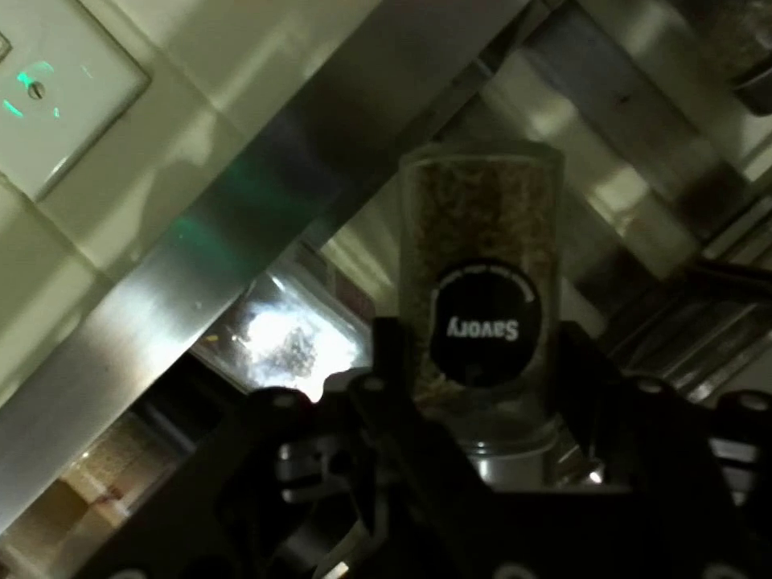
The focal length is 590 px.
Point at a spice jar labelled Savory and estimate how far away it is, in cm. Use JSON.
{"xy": [478, 276], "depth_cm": 13.7}
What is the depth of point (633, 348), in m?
0.214
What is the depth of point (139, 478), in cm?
20.3
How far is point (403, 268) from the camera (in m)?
0.151
